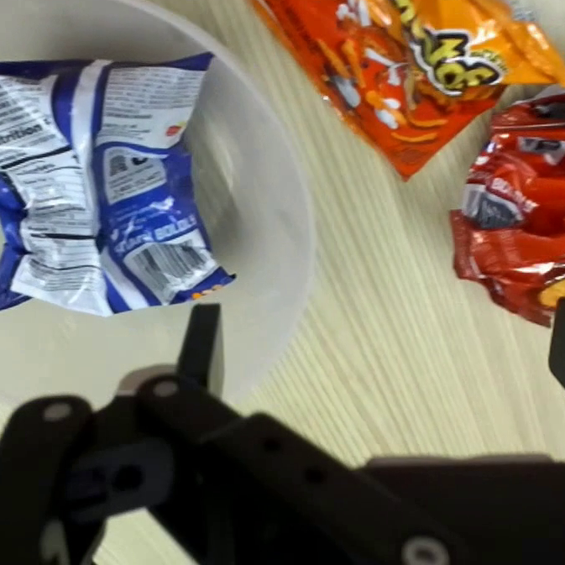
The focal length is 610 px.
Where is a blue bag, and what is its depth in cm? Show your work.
Location: (90, 188)
Edges: (76, 61), (101, 315)
Size in pixels = sqrt((101 - 76)^2 + (315 - 61)^2) = 255 px
Physical size ≈ 11.9 cm
Depth = focal length * physical size / size in pixels = 610 * 11.9 / 255 = 28.5 cm
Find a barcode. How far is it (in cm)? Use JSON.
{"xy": [168, 264], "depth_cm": 30.8}
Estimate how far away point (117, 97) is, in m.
0.250
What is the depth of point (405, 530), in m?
0.072
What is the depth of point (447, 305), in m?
0.348
